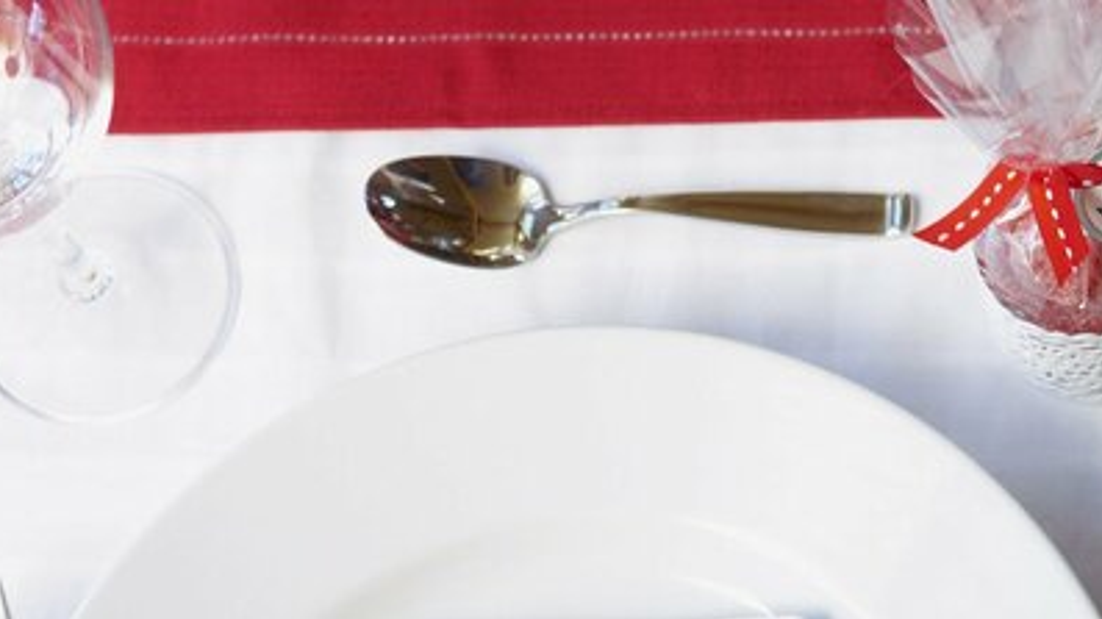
(1) Say the depth of the silver spoon seen at [528, 212]. [mm] Reply in plain English.
Solution: Roughly 816 millimetres.
(2) Say the depth of the red polka dot ribbon seen at [1042, 209]. [mm] Reply in plain English.
Solution: Estimated at 717 millimetres.
(3) How far does the camera sit from the point at [154, 367] (mm)? Reply in plain English.
Solution: Depth: 827 millimetres.
(4) Tell me the distance from the viewpoint to the point at [1033, 12]. [mm] Reply in plain English.
Solution: Its depth is about 705 millimetres.
